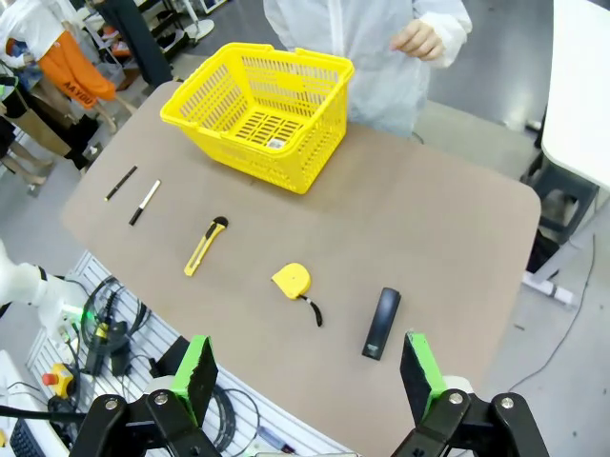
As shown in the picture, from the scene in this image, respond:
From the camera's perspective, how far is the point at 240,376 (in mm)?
581

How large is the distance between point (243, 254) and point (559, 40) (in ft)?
4.04

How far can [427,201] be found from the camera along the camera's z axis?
648mm

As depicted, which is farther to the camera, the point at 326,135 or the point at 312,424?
the point at 326,135

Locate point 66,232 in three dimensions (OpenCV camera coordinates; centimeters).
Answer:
(-181.2, -2.9, 219.8)

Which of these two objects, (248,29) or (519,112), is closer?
(519,112)

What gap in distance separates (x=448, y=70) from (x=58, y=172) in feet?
11.01

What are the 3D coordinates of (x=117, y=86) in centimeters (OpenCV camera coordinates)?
(-188.2, -151.6, 290.4)

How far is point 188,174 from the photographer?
0.82m

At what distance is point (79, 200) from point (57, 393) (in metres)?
0.58

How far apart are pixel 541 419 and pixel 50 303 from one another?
1.91 metres

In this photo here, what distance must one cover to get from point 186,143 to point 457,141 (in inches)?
61.76

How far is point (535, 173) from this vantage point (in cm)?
155.3

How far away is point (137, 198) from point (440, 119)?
177.3 centimetres

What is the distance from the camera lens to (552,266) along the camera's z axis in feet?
3.80

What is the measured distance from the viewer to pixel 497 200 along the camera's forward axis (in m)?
0.61

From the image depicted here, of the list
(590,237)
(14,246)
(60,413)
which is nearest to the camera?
(60,413)

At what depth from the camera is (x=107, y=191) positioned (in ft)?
2.90

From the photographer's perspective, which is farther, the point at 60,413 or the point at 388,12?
the point at 388,12

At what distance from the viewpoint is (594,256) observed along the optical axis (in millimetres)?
1348

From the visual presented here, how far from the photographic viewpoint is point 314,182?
2.381ft

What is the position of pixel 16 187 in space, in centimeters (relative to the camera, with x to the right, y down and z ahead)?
(-308.8, -53.1, 275.9)

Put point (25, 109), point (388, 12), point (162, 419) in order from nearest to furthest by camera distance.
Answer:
1. point (162, 419)
2. point (388, 12)
3. point (25, 109)
